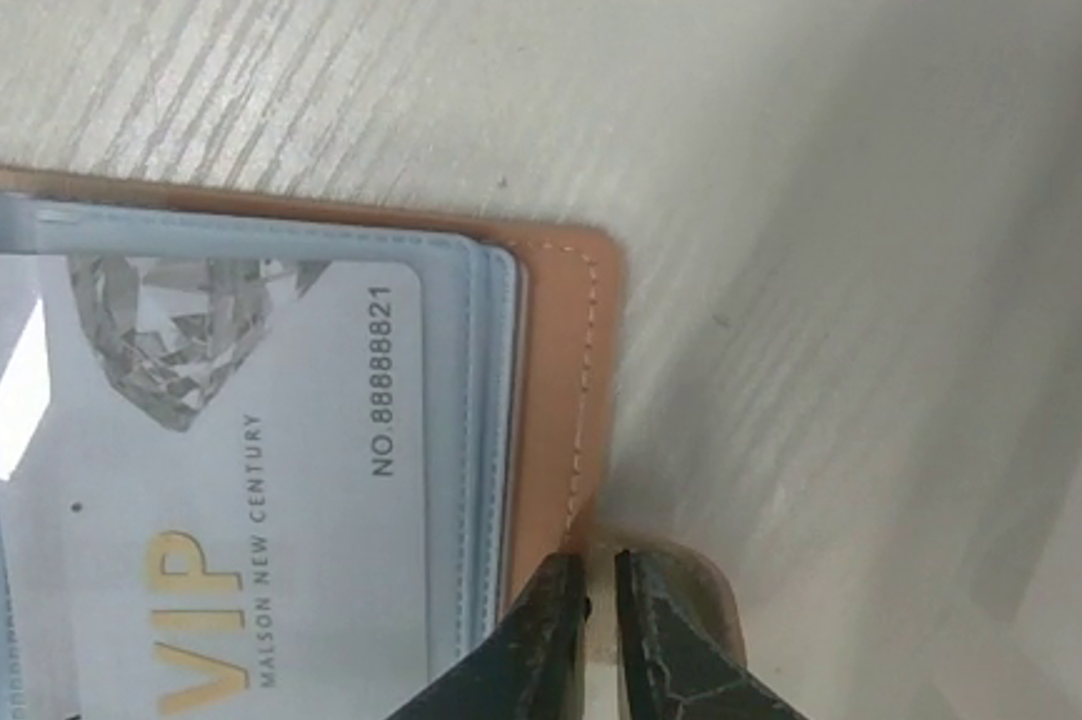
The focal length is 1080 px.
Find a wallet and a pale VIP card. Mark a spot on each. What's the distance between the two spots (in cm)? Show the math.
Wallet: at (151, 443), depth ≈ 14.1 cm
Pale VIP card: at (203, 381), depth ≈ 14.0 cm
Difference across the image ≈ 1.1 cm
Depth difference = 14.1 - 14.0 = 0.1 cm
Total distance = sqrt(difference across the image^2 + depth difference^2) = sqrt(1.1^2 + 0.1^2) = 1.1 cm
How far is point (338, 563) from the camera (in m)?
0.147
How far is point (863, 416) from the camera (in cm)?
15.1
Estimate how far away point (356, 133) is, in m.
0.137
